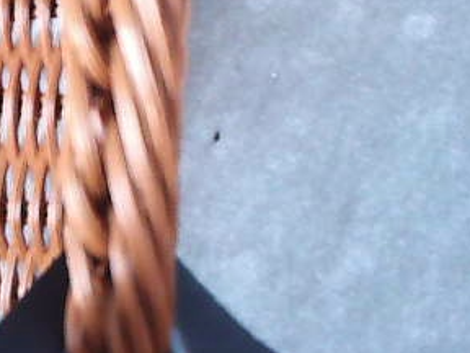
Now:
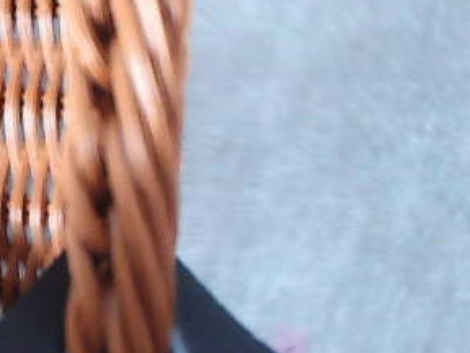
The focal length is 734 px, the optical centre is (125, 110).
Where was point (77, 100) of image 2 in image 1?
moved
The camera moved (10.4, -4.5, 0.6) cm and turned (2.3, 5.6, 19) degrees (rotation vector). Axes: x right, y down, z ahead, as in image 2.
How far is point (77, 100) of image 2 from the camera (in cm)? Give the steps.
Match in image 1: it moved, so can't triangulate
Depth by eye ≈ 9.0 cm
